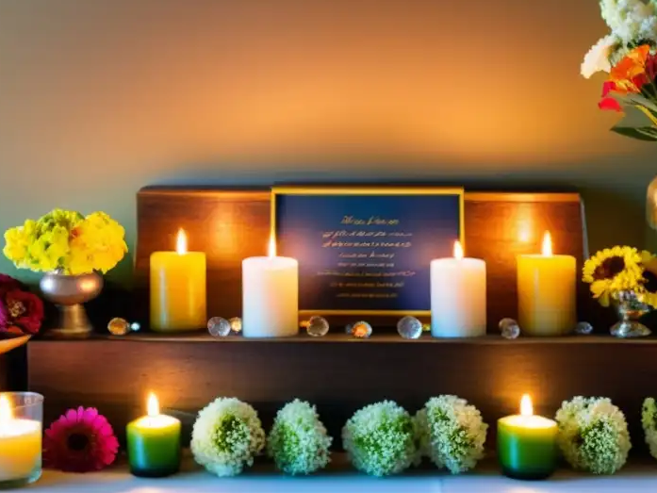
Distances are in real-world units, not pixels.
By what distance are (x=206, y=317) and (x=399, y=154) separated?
46 centimetres

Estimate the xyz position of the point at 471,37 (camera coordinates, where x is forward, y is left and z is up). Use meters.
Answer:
(1.71, -0.26, 0.39)

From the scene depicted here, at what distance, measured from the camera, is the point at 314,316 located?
5.42ft

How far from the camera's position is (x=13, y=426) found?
1.42 metres

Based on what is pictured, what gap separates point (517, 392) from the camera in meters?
1.52

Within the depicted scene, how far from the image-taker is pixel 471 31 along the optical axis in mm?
1711

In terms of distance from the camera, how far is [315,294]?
1674mm

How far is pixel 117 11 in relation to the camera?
175 centimetres

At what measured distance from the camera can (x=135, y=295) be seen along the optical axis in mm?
1703

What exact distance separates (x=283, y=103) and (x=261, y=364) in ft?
1.65

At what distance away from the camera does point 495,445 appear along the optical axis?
1.55 m

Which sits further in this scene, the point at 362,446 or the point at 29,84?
the point at 29,84

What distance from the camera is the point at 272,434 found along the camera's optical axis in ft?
4.79

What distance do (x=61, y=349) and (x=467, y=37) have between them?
35.4 inches

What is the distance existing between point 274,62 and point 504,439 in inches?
31.6

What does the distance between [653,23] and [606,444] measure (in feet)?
2.23

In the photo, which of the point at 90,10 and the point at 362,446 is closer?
the point at 362,446

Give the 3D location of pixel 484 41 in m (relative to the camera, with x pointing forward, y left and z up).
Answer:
(1.71, -0.29, 0.38)

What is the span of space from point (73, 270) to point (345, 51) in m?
0.62

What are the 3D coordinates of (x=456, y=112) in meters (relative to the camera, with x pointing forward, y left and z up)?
(1.72, -0.24, 0.25)
